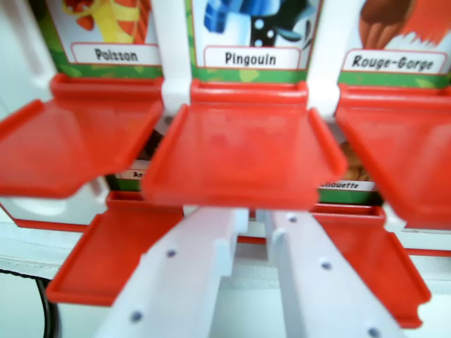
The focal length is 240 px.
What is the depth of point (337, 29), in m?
0.048
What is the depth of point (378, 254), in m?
0.069
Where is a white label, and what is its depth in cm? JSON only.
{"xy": [87, 53], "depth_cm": 5.8}
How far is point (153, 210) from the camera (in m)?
0.082
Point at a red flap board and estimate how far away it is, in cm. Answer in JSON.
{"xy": [246, 146], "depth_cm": 4.1}
